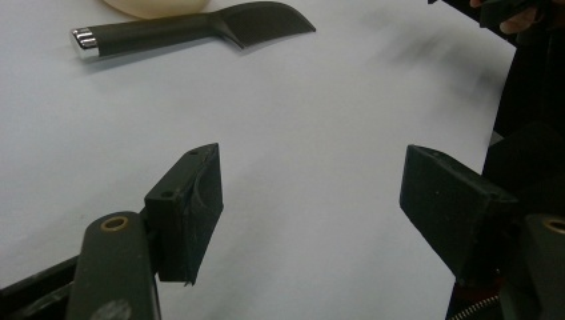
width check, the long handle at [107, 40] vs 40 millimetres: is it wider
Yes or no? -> No
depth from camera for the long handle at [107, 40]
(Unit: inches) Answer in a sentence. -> Relative to the camera, the long handle at [107, 40] sits at a depth of 7.4 inches.
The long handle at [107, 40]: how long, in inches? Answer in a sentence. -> The longest side of the long handle at [107, 40] is approximately 4.0 inches.
